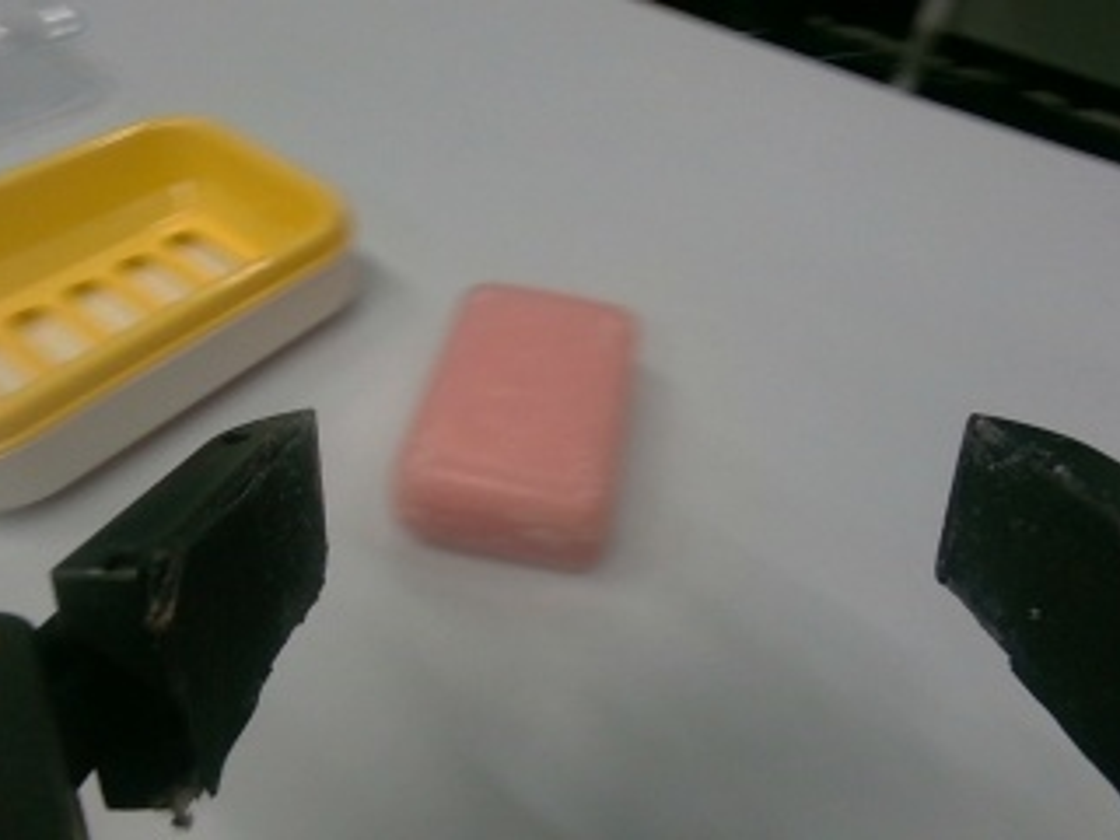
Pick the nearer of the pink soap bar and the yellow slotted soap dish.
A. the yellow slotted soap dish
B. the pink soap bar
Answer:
B
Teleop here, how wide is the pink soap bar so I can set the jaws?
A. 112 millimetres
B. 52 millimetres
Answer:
B
